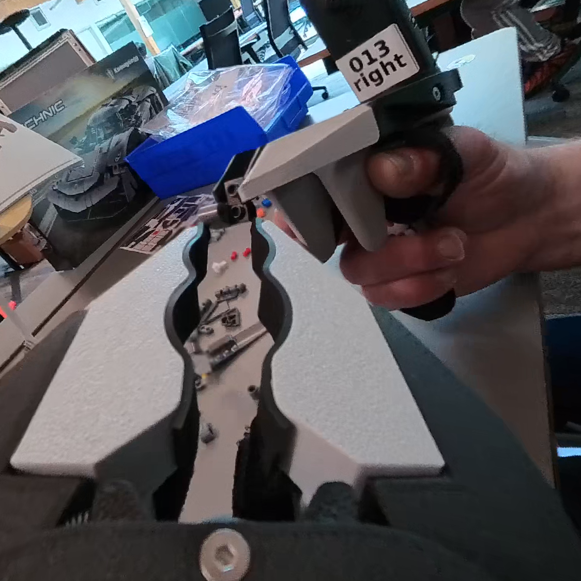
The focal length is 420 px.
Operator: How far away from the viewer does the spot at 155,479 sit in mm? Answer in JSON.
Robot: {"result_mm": 72}
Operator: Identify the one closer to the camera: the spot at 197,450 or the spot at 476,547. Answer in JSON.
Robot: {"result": "spot at 476,547"}
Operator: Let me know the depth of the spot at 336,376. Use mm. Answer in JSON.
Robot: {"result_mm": 81}
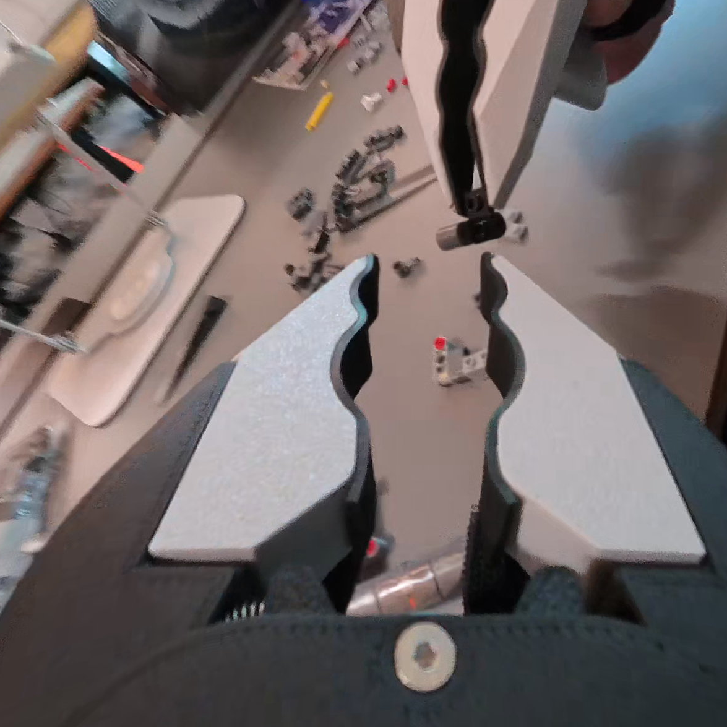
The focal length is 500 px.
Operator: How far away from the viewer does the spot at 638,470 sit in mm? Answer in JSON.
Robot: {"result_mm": 69}
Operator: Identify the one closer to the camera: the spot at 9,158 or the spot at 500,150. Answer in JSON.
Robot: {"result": "spot at 500,150"}
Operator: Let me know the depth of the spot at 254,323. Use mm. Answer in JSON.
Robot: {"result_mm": 354}
